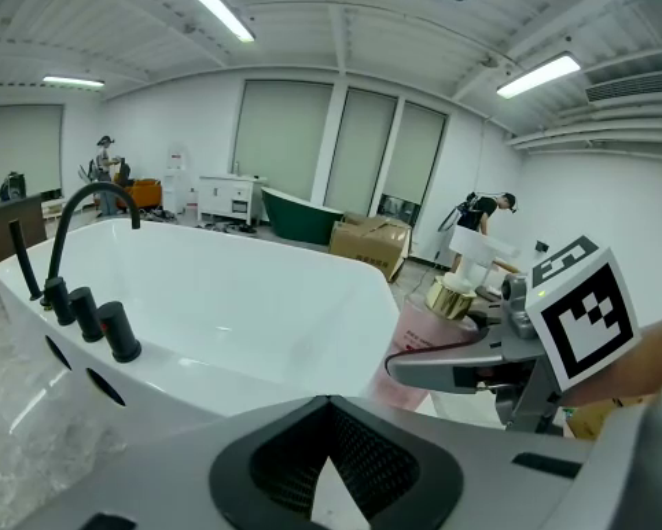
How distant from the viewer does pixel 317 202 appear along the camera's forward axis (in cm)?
361.1

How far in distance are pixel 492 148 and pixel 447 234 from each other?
1.762m

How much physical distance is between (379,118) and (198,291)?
3.657 metres

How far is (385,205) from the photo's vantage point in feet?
11.750

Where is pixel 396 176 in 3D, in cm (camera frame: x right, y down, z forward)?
(110.3, -152.5, 338.8)

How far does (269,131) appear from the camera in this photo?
3.274m

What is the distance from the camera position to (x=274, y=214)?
9.949ft

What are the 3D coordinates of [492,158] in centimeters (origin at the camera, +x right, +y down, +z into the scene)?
(280.7, -194.7, 299.3)

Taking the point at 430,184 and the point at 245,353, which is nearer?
the point at 245,353

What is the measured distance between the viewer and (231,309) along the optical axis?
2.949ft

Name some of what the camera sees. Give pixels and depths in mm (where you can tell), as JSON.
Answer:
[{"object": "bottle", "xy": [425, 338]}, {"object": "bathtub", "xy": [228, 312], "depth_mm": 899}]

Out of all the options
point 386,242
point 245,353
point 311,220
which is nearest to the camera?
point 245,353

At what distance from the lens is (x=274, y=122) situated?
3.221m

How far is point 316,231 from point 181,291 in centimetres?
242.5

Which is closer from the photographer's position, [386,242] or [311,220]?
[386,242]

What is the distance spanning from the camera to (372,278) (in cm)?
82.1

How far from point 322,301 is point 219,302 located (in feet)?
1.614

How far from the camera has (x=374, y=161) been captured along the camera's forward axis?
3.349 metres
